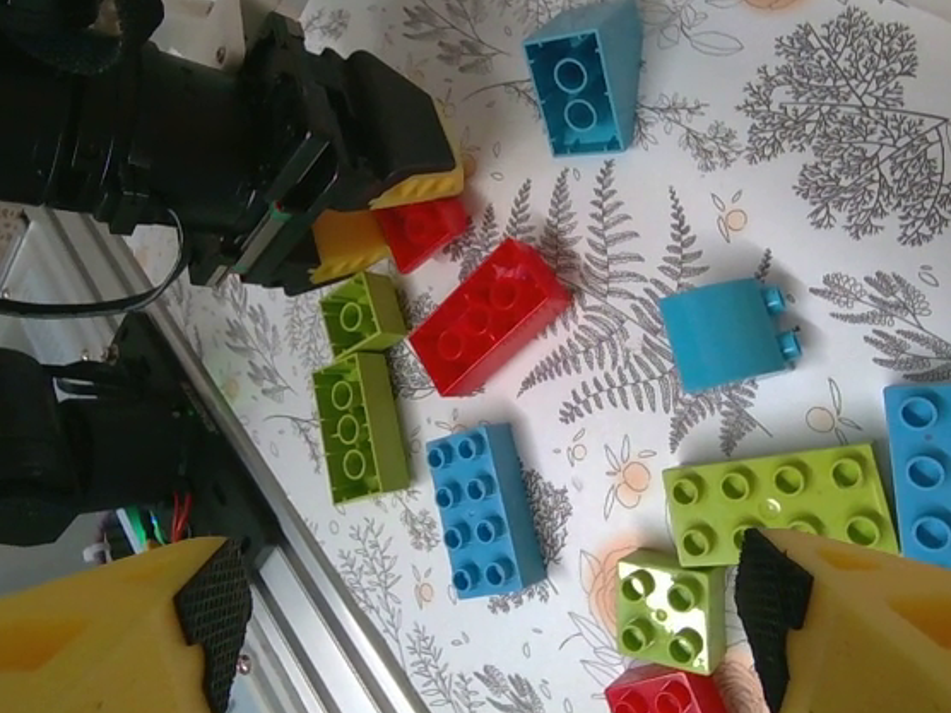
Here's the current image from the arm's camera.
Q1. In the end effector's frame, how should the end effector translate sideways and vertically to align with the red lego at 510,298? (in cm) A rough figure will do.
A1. Right by 1 cm and down by 4 cm.

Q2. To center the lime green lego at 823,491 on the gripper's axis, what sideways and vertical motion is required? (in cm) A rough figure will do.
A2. Right by 10 cm and down by 6 cm.

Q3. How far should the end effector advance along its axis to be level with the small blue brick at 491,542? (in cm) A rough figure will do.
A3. 12 cm.

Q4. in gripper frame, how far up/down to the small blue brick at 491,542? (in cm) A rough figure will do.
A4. Down by 12 cm.

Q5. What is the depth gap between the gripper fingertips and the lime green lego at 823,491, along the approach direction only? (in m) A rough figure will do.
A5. 0.08 m.

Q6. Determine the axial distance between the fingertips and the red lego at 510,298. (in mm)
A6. 172 mm.

